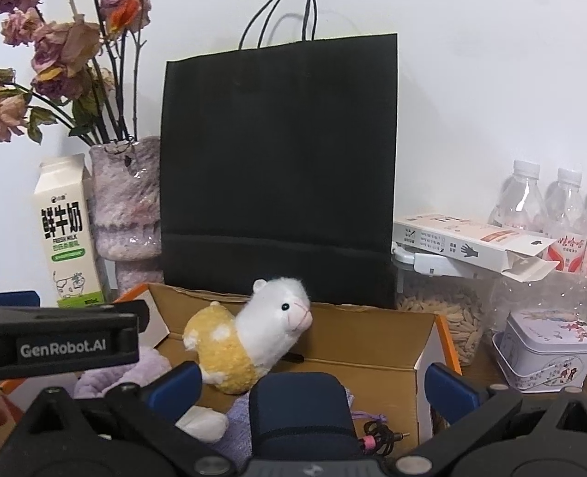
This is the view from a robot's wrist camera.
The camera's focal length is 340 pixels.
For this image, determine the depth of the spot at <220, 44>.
0.418 metres

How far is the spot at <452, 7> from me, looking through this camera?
0.323 metres

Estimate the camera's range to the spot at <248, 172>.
0.333 metres

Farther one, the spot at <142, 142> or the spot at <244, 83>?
the spot at <142, 142>

